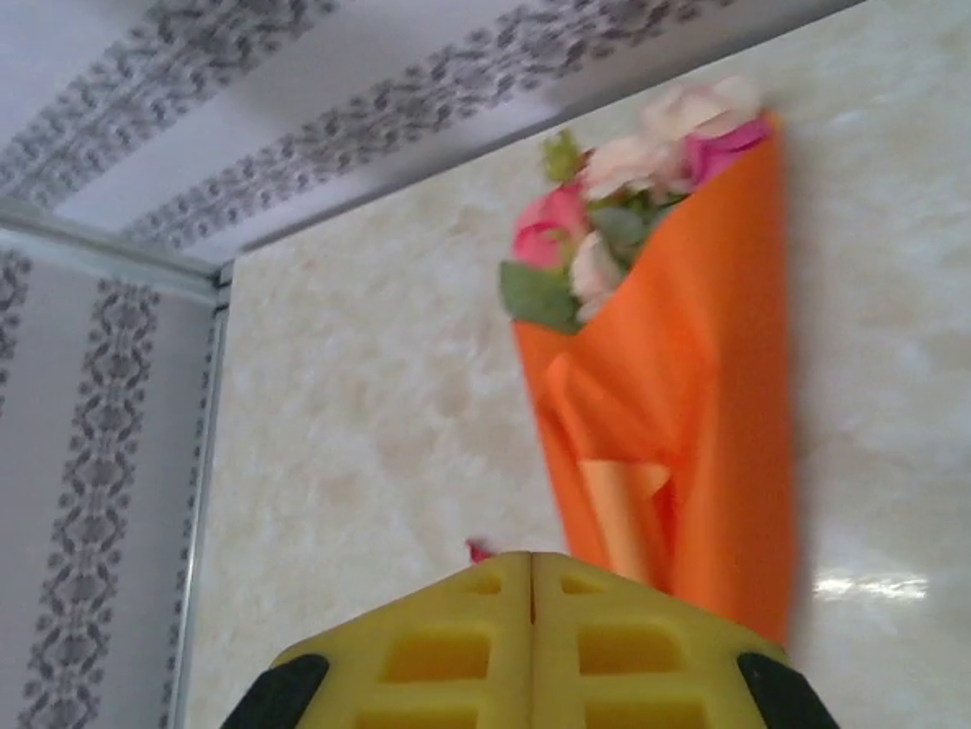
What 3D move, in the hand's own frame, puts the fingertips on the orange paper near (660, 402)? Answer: 7.0 centimetres to the right, then 9.9 centimetres down, then 21.6 centimetres forward.
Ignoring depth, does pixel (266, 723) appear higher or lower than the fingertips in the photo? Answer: Lower.
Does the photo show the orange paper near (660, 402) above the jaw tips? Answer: Yes.
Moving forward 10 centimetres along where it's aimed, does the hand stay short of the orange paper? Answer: Yes.
